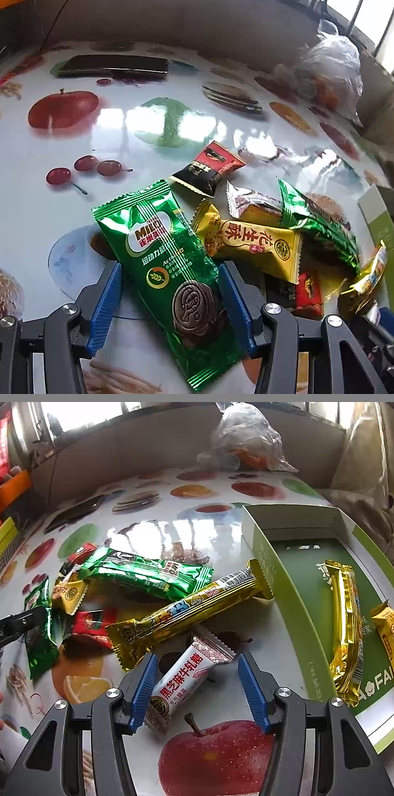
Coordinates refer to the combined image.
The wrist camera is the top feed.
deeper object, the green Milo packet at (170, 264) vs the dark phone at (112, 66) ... the dark phone
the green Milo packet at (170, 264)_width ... 5cm
